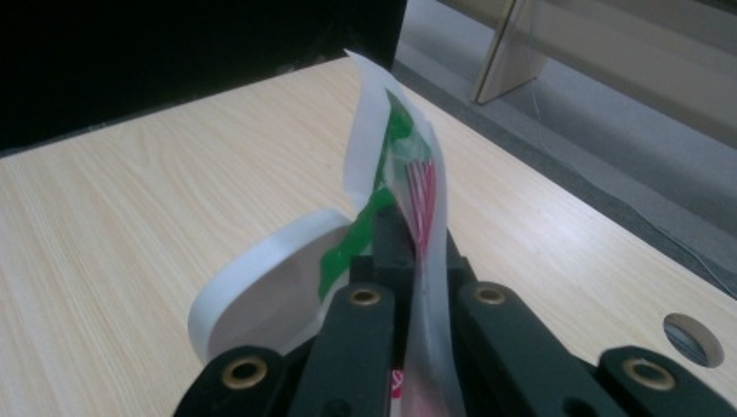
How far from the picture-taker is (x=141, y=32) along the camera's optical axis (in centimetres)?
63.7

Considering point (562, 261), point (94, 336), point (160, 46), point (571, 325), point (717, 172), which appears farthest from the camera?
point (717, 172)

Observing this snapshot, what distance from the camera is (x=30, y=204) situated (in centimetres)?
33.2

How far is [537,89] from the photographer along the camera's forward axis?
2057 millimetres

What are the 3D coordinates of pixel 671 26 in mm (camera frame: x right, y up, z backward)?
(999, 598, -1235)

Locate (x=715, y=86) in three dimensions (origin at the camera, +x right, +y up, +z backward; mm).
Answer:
(1136, 401, -1229)

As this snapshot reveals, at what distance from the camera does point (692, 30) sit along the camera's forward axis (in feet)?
3.952

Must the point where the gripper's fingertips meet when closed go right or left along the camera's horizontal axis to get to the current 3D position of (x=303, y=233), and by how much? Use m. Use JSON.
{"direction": "left", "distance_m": 0.031}

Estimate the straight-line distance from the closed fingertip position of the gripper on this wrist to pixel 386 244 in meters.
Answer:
0.024

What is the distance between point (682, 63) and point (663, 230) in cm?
60.9

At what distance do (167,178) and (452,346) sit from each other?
1.230 ft

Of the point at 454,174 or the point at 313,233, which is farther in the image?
the point at 454,174

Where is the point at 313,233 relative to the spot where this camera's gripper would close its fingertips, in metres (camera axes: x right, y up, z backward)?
(-0.027, -0.002, -0.017)

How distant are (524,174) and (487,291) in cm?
42.1

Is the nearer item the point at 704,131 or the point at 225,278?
the point at 225,278

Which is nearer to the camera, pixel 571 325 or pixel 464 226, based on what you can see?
pixel 571 325

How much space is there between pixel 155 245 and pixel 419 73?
188.9 centimetres

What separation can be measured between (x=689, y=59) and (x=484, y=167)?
4.249ft

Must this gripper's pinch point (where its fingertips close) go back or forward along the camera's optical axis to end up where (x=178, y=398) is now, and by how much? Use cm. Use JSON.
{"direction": "forward", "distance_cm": 13.5}

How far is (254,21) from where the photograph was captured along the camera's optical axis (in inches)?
31.74

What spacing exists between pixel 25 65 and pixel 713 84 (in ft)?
5.835

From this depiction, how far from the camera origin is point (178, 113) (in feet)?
1.449

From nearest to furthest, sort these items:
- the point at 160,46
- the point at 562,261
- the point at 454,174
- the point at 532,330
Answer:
the point at 532,330
the point at 562,261
the point at 454,174
the point at 160,46

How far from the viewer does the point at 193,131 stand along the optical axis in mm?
424

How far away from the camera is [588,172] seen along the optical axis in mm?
1628

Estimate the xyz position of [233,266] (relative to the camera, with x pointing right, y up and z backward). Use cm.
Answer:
(-4.1, -1.8, -11.6)

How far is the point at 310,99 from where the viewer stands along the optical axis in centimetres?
49.8
